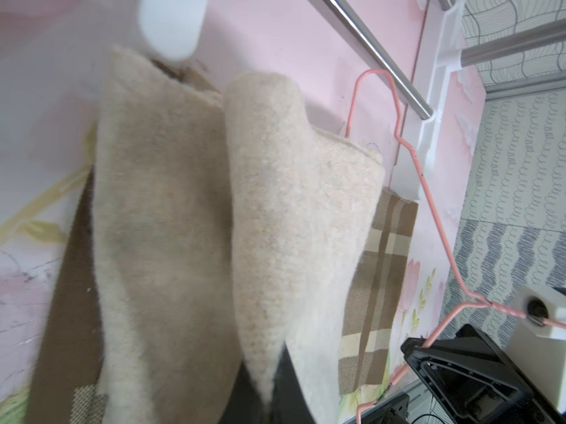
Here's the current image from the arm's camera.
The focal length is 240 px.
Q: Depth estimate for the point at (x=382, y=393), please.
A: Roughly 47.1 centimetres from the viewpoint.
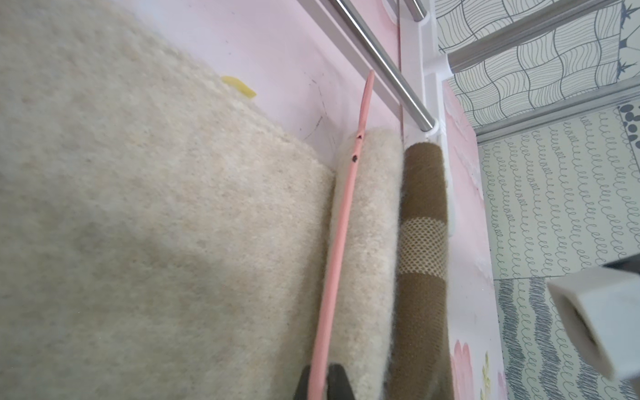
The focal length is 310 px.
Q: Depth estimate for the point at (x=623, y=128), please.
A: Roughly 61.1 centimetres from the viewpoint.
